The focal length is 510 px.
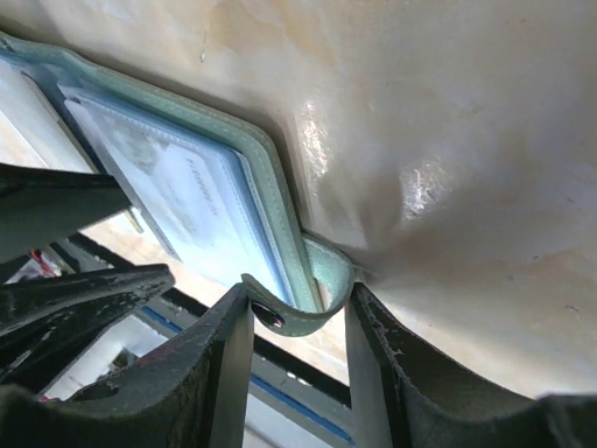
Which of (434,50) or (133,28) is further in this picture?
(133,28)

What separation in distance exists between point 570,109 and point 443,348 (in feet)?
0.315

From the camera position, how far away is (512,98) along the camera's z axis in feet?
0.232

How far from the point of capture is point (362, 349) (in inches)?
4.36

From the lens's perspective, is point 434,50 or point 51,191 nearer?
point 434,50

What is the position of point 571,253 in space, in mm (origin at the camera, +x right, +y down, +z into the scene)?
(48, 5, 87)

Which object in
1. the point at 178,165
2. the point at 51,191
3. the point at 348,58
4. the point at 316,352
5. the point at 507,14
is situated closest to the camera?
the point at 507,14

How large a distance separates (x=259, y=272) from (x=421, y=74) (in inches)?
4.08

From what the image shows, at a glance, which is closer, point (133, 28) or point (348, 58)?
point (348, 58)

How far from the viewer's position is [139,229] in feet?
0.849

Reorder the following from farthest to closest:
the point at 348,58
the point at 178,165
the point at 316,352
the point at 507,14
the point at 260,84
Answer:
the point at 316,352 > the point at 178,165 > the point at 260,84 > the point at 348,58 > the point at 507,14

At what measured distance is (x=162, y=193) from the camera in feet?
0.528

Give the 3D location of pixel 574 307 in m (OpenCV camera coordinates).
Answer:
(0.054, 0.016, 0.097)

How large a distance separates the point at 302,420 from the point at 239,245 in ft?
0.825

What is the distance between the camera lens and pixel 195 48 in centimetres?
10.9

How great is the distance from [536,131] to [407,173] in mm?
29

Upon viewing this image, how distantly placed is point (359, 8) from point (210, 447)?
73mm

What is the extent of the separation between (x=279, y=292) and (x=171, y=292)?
0.200 m

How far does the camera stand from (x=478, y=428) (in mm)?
42

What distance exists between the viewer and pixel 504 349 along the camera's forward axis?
0.126m

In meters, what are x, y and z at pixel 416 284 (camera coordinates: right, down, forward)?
(0.030, 0.015, 0.128)

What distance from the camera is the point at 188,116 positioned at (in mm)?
122

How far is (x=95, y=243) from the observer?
39.3 cm
